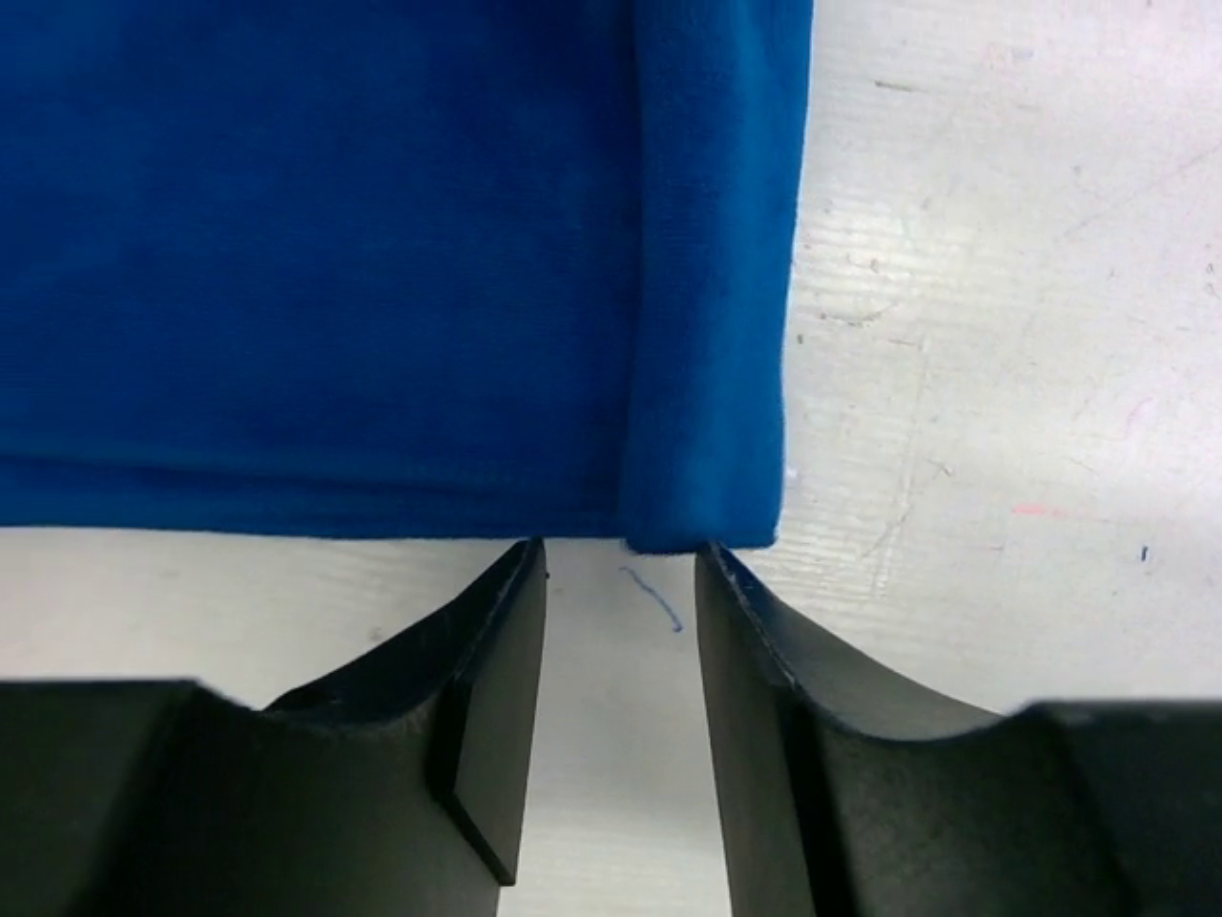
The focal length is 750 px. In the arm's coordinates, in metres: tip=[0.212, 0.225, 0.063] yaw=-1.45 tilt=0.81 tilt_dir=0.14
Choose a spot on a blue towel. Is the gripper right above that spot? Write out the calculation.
Blue towel: pixel (363, 268)
Going straight down, the gripper lands at: (622, 538)
Error right in the image ≈ -0.062 m
Error up in the image ≈ 0.064 m
Image right, in the arm's axes = (cos(yaw), sin(yaw)) = (cos(-1.45), sin(-1.45)) = (0.121, -0.993)
Image up, in the arm's axes = (-sin(yaw), cos(yaw)) = (0.993, 0.121)
Move = error right × image right + error up × image up = -0.062 × (0.121, -0.993) + 0.064 × (0.993, 0.121) = (0.056, 0.069) m
New position = tip + move = (0.212, 0.225) + (0.056, 0.069) = (0.268, 0.294) m
Distance to move = √(0.056² + 0.069²) = 0.089 m
Lined up (within 0.02 m)? 0.089 ≥ 0.02, so no
